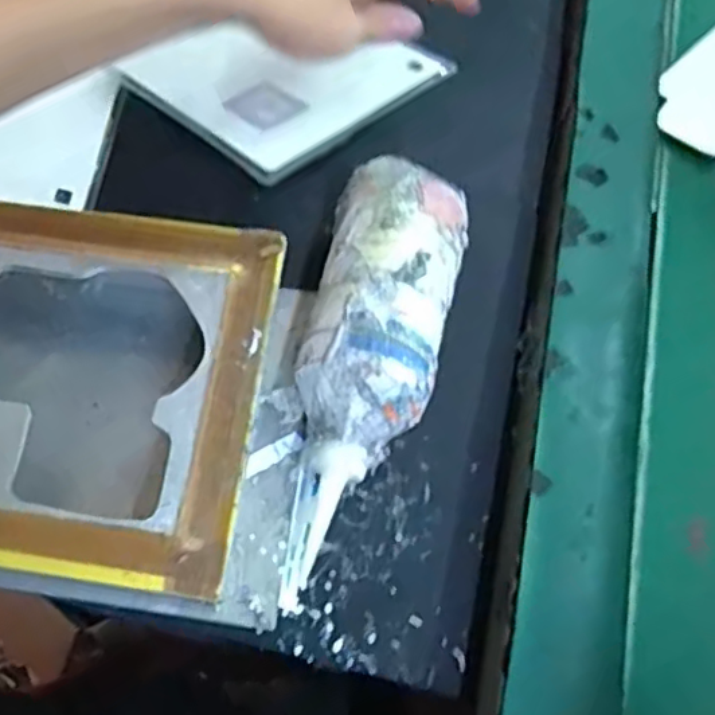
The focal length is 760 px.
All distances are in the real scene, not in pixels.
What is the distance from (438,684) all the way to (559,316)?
0.22 meters

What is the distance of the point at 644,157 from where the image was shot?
516mm

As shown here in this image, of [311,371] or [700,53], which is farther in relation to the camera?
[700,53]

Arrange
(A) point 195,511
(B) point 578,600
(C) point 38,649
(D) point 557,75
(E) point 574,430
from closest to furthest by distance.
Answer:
(A) point 195,511, (B) point 578,600, (E) point 574,430, (D) point 557,75, (C) point 38,649

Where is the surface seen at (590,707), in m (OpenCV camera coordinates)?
(0.111, 0.168, 0.369)

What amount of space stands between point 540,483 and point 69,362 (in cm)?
27.9

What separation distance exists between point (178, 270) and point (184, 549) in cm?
15.4

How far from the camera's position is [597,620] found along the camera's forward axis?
38.6cm

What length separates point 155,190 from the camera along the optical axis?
19.94 inches

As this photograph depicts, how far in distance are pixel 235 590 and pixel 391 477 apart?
0.350 ft

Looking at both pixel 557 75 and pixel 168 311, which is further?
pixel 557 75

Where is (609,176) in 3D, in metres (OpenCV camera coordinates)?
(0.152, -0.109, 0.505)

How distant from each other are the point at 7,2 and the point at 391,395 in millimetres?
241

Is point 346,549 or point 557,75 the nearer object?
point 346,549

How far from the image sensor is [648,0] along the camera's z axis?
1.866ft

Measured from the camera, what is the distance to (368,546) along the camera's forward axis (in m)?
0.41

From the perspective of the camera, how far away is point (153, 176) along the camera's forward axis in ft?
1.66

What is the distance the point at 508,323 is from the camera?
1.608 feet

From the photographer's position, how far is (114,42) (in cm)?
34.4

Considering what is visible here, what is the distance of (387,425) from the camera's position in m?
0.40

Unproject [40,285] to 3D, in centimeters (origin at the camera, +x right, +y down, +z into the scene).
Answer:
(-19.5, -4.5, 45.7)

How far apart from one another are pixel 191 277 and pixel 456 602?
0.23 meters

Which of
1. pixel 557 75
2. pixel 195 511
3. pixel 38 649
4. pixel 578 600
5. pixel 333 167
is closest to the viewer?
pixel 195 511
